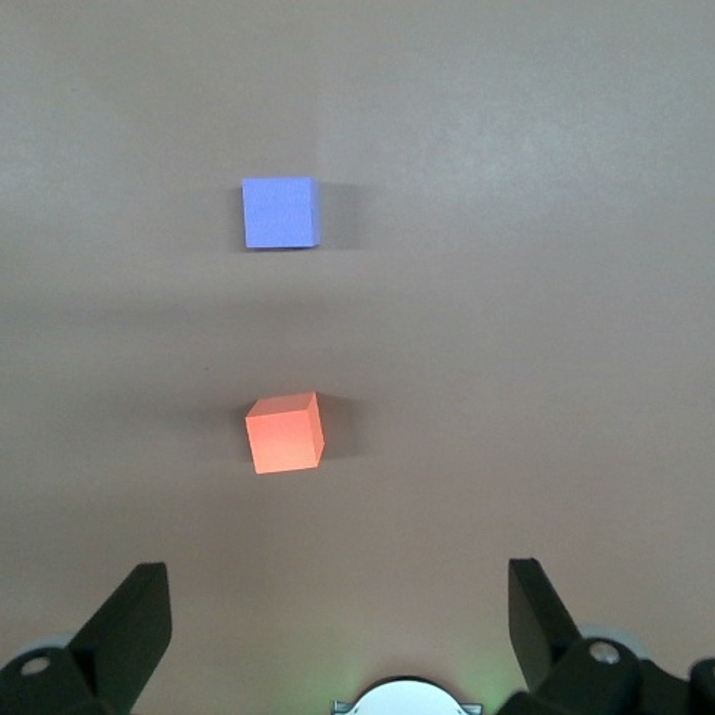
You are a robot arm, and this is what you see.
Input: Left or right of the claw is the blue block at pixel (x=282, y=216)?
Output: Looks like left.
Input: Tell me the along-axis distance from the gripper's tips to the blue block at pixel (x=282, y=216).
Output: 36.6cm forward.
